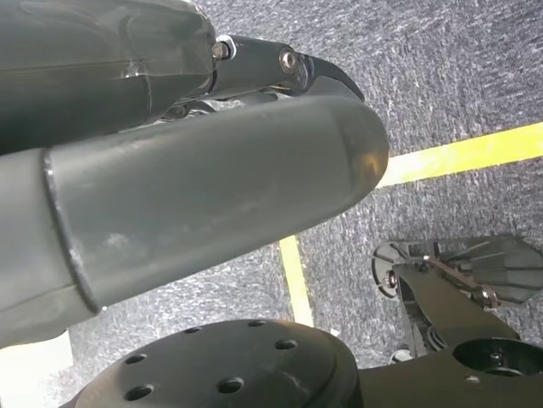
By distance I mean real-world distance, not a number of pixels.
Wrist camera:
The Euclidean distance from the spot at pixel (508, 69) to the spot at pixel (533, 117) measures 7.2 cm.
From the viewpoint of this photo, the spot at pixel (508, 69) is 49.5 cm away.
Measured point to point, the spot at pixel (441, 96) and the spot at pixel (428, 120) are 3.7 cm apart.
